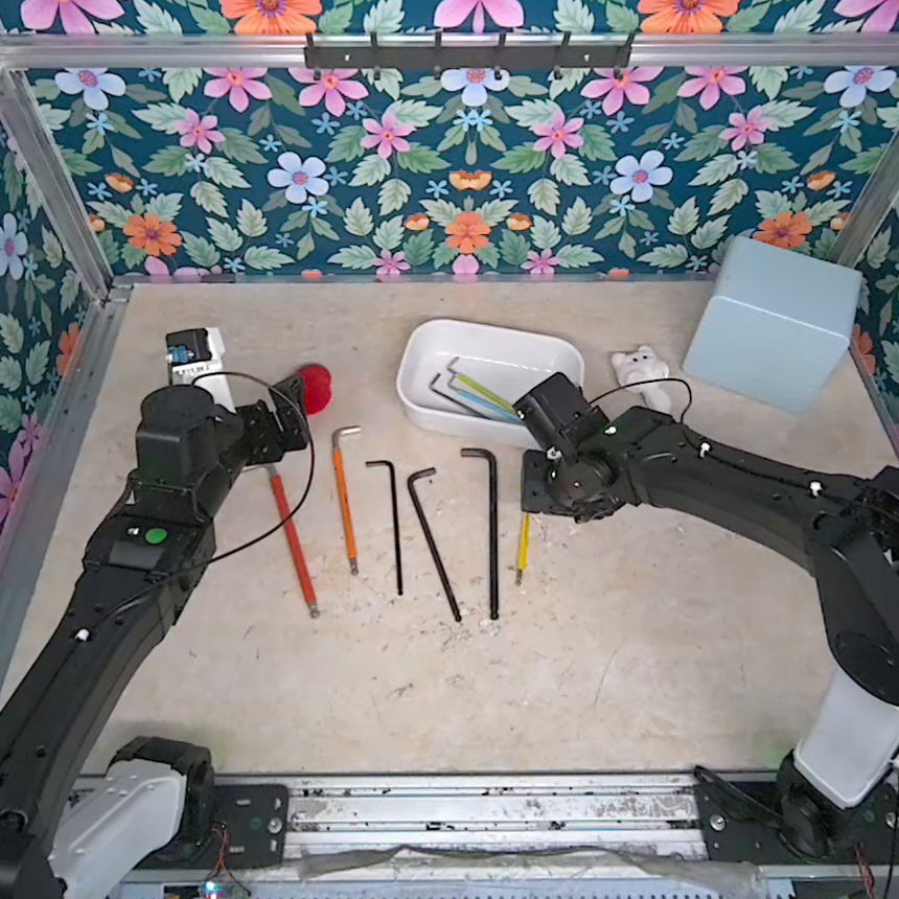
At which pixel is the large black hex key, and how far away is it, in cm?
(496, 578), 91.2 cm
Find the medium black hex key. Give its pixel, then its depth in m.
(431, 536), 0.952 m
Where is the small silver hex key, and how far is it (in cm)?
(432, 385), 109.6 cm
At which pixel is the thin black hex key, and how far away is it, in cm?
(368, 462), 101.7 cm
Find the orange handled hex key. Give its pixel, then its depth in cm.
(348, 429), 105.0 cm
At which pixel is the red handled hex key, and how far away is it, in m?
(314, 609), 0.892 m
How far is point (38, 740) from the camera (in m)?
0.448
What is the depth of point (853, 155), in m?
1.093
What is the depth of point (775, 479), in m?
0.557
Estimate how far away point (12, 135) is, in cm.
102.5
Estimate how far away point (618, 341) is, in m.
1.150
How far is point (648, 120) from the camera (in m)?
1.052
